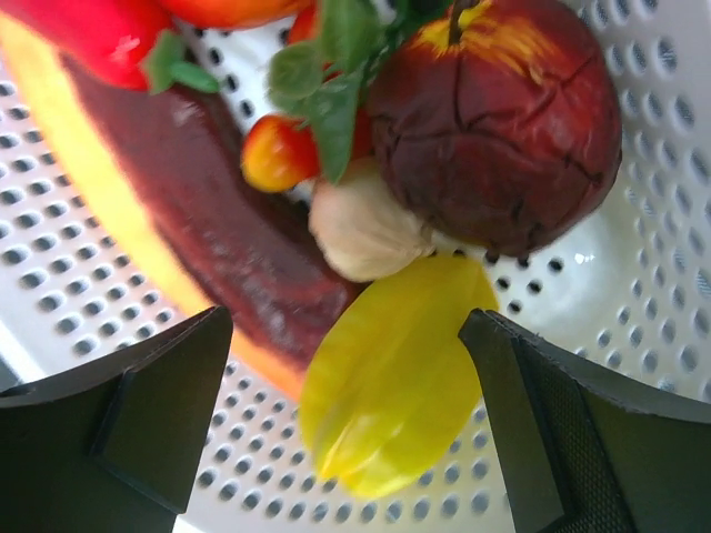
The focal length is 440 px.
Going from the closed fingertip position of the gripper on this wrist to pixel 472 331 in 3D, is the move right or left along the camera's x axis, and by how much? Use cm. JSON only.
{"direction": "right", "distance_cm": 4.3}

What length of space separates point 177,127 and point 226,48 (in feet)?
0.119

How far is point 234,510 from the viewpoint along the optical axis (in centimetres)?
20.8

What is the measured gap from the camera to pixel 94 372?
0.084 meters

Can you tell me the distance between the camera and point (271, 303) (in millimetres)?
187

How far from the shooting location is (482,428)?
18.5 cm

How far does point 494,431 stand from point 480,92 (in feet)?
0.306

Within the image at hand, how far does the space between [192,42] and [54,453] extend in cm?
16.1

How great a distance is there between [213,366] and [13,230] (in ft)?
0.419

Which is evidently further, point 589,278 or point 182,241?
point 182,241

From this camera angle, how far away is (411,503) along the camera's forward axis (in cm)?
18.8

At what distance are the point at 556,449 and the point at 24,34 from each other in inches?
8.75

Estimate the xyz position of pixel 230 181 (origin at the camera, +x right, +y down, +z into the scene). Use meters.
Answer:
(-0.050, -0.033, 0.171)

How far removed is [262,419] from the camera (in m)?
0.218

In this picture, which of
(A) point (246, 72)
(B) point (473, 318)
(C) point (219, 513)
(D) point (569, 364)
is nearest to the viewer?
(D) point (569, 364)

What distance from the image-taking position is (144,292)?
0.722 feet

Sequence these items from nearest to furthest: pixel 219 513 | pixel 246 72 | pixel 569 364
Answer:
pixel 569 364, pixel 246 72, pixel 219 513

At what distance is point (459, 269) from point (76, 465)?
0.417 ft

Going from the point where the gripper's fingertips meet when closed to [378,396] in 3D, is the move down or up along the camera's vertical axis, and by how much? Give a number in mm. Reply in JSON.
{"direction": "down", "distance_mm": 26}

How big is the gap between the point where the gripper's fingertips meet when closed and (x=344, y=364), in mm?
18

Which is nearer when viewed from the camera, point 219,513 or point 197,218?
point 197,218

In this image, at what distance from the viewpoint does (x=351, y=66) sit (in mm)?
120

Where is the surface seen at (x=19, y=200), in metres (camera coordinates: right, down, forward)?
(-0.149, -0.029, 0.190)

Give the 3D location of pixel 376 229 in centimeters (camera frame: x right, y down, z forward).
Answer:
(0.6, -1.2, 14.3)

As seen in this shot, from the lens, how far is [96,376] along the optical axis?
0.263ft

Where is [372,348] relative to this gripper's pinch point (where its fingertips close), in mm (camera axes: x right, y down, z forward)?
(8, 11, 2)
